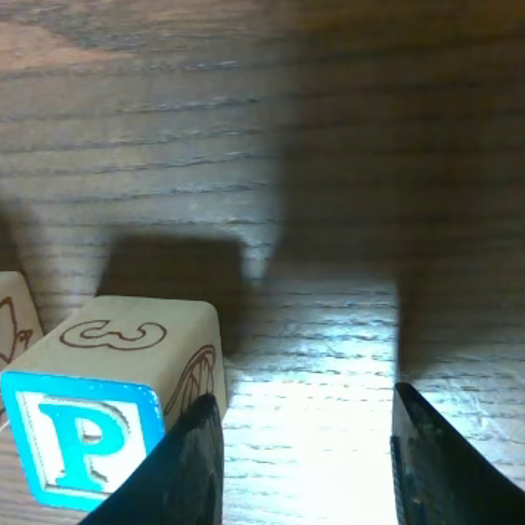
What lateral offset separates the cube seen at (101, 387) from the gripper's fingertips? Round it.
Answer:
Left 0.03 meters
